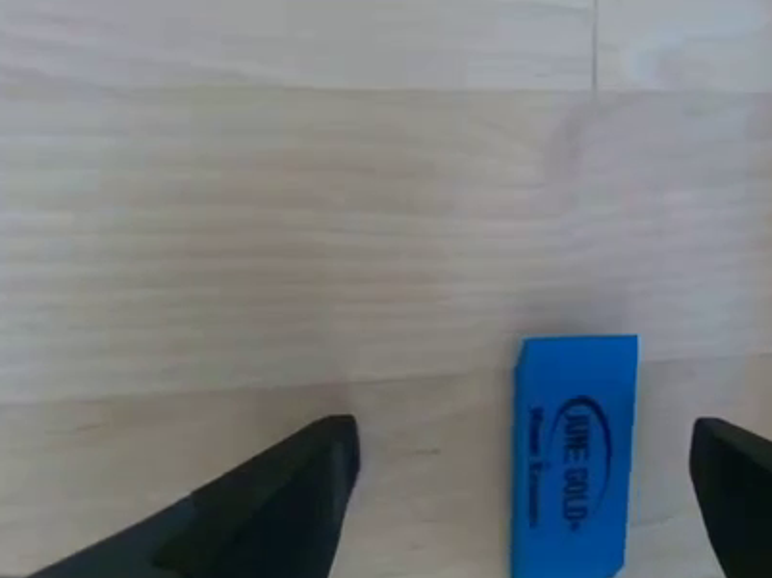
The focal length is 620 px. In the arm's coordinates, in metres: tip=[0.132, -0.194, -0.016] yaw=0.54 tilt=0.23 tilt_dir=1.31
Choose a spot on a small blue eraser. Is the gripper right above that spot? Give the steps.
Small blue eraser: pixel (576, 372)
Spot straight below the gripper: (528, 445)
Error right in the image ≈ 0.007 m
Error up in the image ≈ 0.015 m
Image right, in the arm's axes = (cos(yaw), sin(yaw)) = (cos(0.54), sin(0.54)) = (0.858, 0.514)
Image up, in the arm's axes = (-sin(yaw), cos(yaw)) = (-0.514, 0.858)
Move = error right * image right + error up * image up = 0.007 * (0.858, 0.514) + 0.015 * (-0.514, 0.858) = (-0.002, 0.016) m
Goal = tip + move = (0.132, -0.194) + (-0.002, 0.016) = (0.130, -0.178) m
Length of the move = sqrt((-0.002)^2 + 0.016^2) = 0.016 m
Lined up (within 0.02 m)? 0.016 < 0.02, so yes
